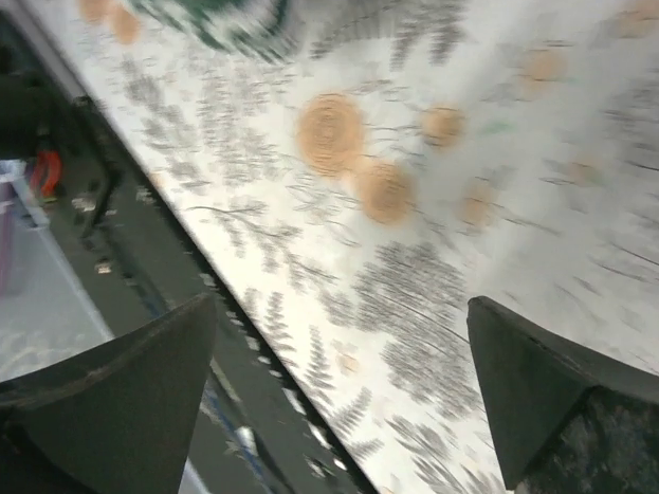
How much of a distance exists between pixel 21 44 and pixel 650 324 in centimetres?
44.9

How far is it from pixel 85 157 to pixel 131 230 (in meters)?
0.064

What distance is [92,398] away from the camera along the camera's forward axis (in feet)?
0.257

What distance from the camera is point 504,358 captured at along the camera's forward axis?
11.5 cm

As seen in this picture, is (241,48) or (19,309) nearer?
(241,48)

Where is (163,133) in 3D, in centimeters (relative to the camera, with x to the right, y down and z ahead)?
(-10.5, -7.2, 29.5)

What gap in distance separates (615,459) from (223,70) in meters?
0.253

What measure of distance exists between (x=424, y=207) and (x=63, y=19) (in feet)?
1.007

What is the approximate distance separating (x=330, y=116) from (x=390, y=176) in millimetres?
44

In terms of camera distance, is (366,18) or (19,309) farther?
(19,309)

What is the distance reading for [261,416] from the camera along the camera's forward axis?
282 mm

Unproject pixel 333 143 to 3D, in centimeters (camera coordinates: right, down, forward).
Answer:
(0.2, -5.1, 22.6)

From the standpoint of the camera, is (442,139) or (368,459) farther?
(368,459)

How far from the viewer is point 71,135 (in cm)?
33.9

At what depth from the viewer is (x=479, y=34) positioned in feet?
0.593

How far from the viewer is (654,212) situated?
0.157 metres

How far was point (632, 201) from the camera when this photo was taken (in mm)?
160

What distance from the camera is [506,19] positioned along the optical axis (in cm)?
17.4

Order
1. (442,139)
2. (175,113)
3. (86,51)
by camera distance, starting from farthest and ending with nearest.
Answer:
(86,51), (175,113), (442,139)

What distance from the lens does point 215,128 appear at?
269 mm

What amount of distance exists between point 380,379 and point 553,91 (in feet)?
0.497

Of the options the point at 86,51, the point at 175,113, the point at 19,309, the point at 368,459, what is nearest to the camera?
the point at 368,459

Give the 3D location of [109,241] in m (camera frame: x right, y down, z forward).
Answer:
(-0.162, -0.004, 0.342)
